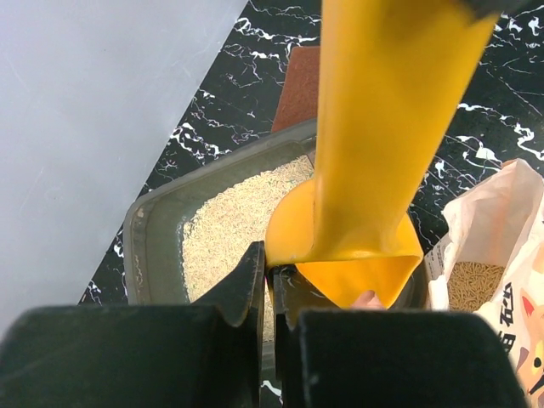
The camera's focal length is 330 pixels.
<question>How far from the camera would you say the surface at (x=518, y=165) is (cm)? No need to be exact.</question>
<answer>approximately 19 cm</answer>
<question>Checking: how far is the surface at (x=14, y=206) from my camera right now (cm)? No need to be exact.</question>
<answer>approximately 45 cm</answer>
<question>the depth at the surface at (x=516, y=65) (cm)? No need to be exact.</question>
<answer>approximately 38 cm</answer>
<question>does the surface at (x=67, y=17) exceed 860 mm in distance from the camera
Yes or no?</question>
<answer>no</answer>
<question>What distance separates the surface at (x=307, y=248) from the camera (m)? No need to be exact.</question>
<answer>approximately 0.12 m</answer>
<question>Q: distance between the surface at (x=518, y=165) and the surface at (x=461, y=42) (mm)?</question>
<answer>approximately 170 mm</answer>
